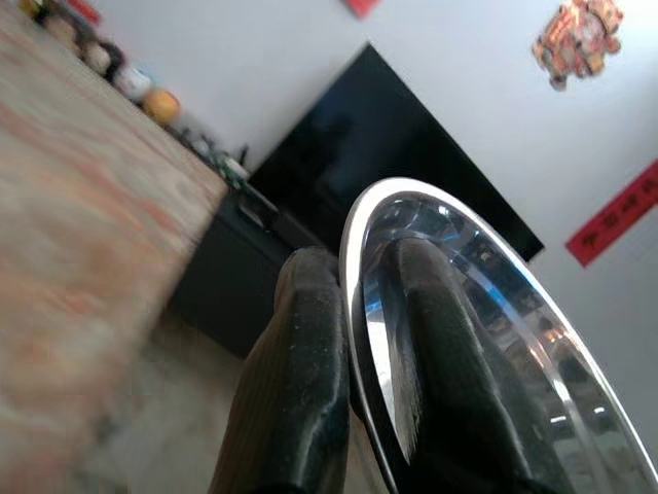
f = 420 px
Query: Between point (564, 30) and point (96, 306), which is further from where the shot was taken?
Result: point (564, 30)
